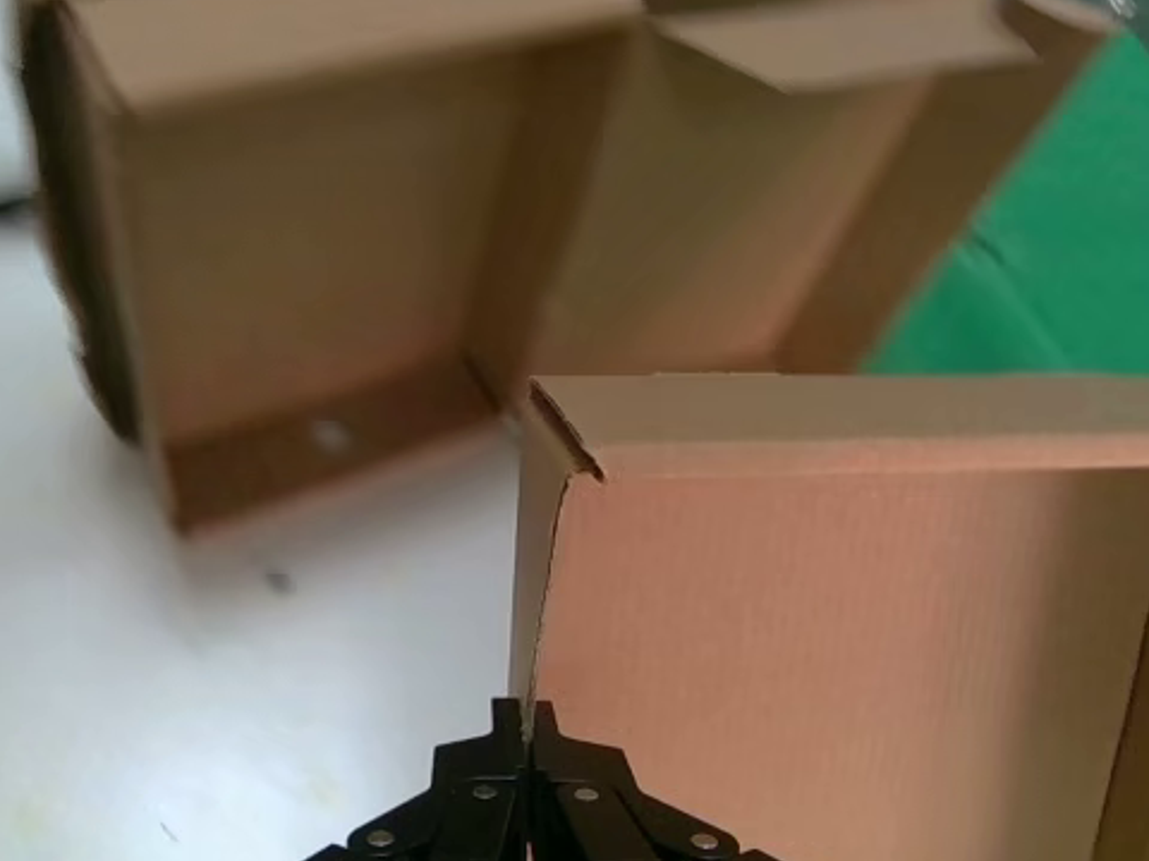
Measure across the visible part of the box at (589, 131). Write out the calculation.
True size ≈ 40.3 cm
Opposite edges: (48, 226), (1098, 42)
Size in the image = √((1098 − 48)² + (226 − 42)²) = 1066 px
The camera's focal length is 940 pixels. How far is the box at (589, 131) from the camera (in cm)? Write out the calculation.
Distance from the camera = focal length × true size / size in the image = 940 × 40.3 / 1066 = 35.5 cm
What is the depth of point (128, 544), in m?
0.424
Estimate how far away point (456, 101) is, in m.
0.353
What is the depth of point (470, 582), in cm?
44.6
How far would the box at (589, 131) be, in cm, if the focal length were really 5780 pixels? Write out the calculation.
Distance from the camera = focal length × true size / size in the image = 5780 × 40.3 / 1066 = 218.5 cm
